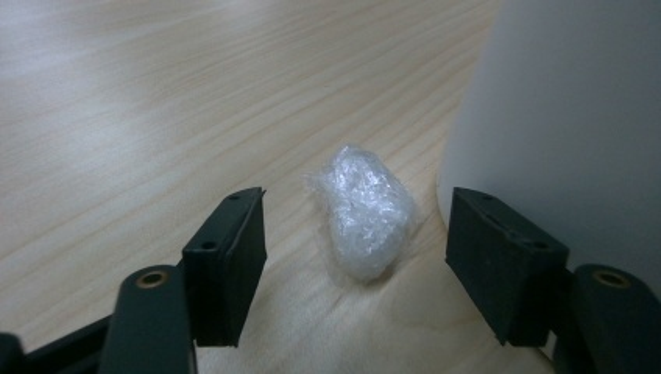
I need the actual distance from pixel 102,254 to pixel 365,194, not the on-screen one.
10.1 centimeters
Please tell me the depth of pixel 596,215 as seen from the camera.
7.9 centimeters
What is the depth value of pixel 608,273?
6.0 centimeters
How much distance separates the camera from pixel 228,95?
17.8 centimeters
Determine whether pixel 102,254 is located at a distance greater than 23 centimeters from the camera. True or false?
false
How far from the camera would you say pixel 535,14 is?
8.0 centimeters
